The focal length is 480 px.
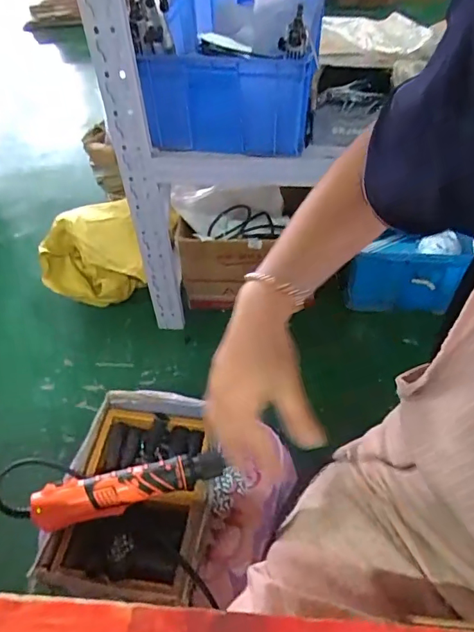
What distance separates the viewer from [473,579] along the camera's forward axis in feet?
1.083

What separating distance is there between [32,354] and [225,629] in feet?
4.557

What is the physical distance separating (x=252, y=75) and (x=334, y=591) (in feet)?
2.876

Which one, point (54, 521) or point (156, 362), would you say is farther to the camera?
point (156, 362)

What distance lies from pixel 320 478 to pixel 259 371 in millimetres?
128

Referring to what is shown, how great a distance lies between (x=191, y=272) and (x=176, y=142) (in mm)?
443

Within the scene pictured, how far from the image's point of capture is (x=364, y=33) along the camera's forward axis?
1.274m

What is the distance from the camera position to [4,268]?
74.15 inches

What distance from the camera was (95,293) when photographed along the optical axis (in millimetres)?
1521

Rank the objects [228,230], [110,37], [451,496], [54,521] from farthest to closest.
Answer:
[228,230], [110,37], [54,521], [451,496]

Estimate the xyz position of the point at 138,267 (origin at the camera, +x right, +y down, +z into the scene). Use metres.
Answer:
(-0.297, -0.148, 1.444)

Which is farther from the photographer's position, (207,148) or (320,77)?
(320,77)

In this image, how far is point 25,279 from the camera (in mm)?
1894

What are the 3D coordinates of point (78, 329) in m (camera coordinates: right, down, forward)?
(-0.505, 0.039, 1.534)

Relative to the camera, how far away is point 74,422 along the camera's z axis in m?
1.298

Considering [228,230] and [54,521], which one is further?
[228,230]

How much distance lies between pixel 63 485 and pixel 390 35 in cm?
135.0

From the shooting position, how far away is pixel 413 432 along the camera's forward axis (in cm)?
33.9

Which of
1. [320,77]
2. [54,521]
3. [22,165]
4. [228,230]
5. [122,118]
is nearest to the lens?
[54,521]

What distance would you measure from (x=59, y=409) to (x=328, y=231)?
112.2 cm

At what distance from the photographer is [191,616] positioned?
0.951 ft

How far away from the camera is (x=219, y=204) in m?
1.405

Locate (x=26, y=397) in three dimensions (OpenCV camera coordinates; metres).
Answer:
(-0.647, 0.246, 1.478)
